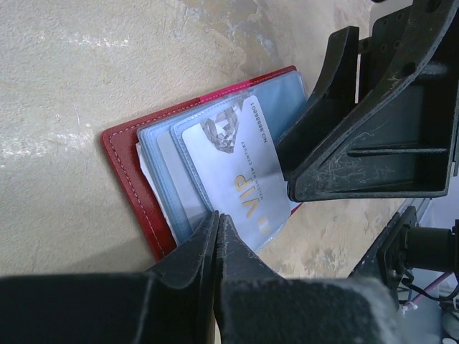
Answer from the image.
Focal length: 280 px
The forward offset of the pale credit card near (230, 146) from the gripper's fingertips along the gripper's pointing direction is 3 cm.
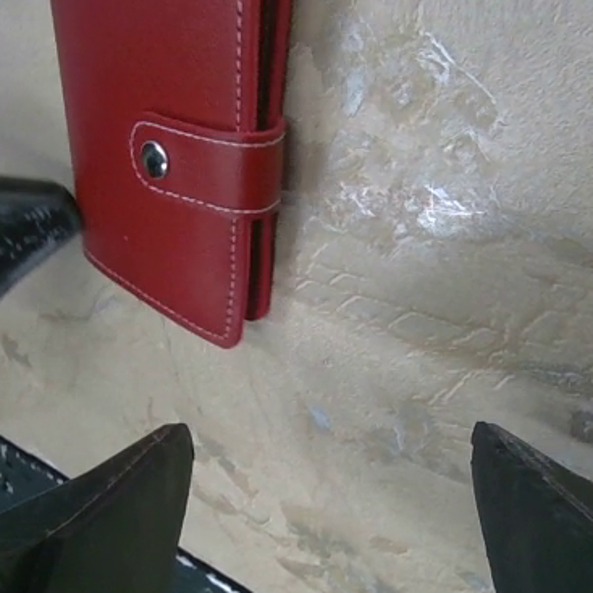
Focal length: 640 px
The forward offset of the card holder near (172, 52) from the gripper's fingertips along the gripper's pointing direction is 7 cm.
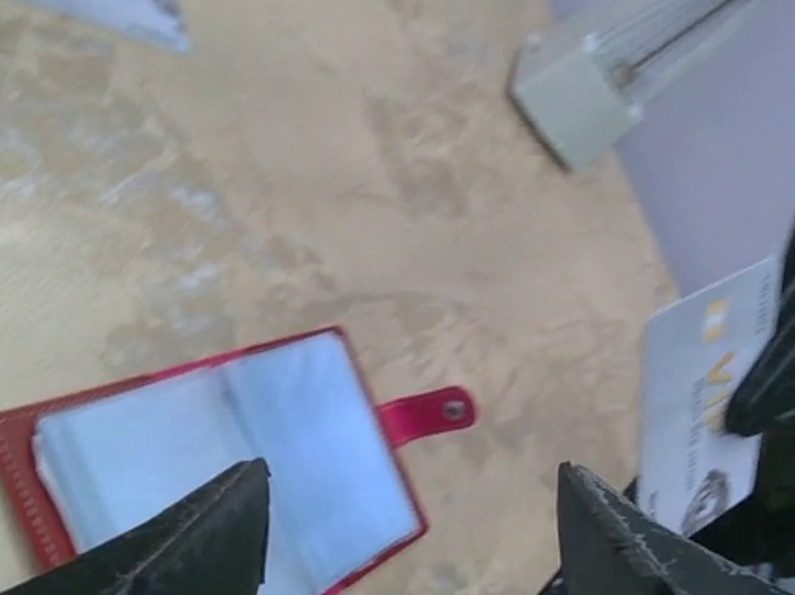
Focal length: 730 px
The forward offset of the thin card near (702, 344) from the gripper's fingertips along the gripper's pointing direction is 5 cm.
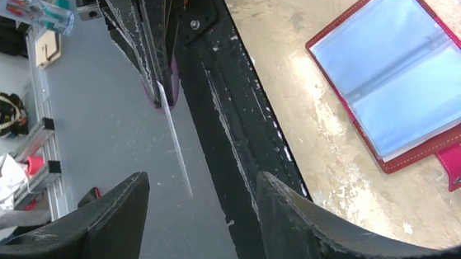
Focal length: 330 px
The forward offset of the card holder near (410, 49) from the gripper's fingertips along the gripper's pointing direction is 16 cm.
